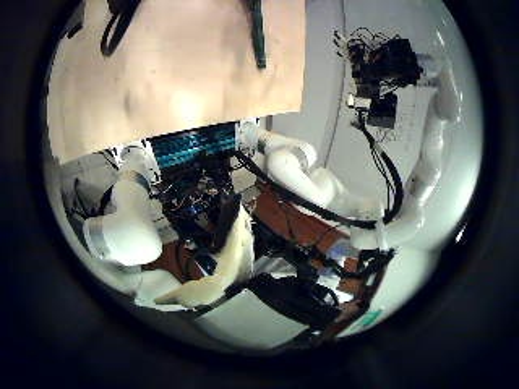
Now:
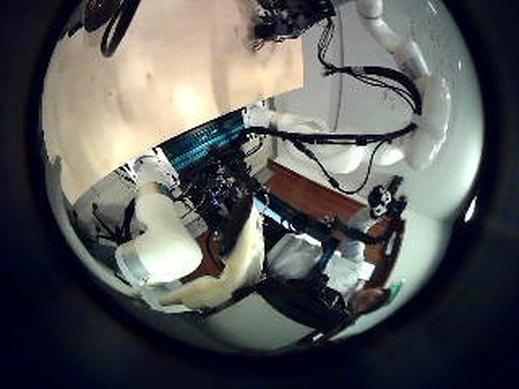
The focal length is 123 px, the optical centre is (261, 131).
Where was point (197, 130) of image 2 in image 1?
[188, 133]
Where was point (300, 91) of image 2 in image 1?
[297, 117]
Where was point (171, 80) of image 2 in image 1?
[173, 80]
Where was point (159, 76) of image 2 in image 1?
[163, 75]
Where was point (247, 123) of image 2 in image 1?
[238, 138]
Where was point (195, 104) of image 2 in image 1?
[190, 108]
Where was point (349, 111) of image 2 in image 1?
[342, 139]
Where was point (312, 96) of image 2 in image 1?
[307, 121]
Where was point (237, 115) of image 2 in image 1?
[230, 128]
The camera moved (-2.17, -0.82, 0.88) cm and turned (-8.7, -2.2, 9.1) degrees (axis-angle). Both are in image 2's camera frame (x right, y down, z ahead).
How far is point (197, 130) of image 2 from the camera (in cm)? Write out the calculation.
Same point in image 1: (188, 133)
Lens distortion: too large to triangulate
Depth by eye ≈ 38.3 cm
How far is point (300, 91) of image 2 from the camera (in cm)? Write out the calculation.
Same point in image 1: (297, 117)
Lens distortion: small
Without the rotation = (297, 117) rotated by (8.7, 2.2, -9.1) degrees = (299, 91)
Shift in x = 299 - 300 = -1 px, too small to triangulate
Depth by eye ≈ 121.0 cm
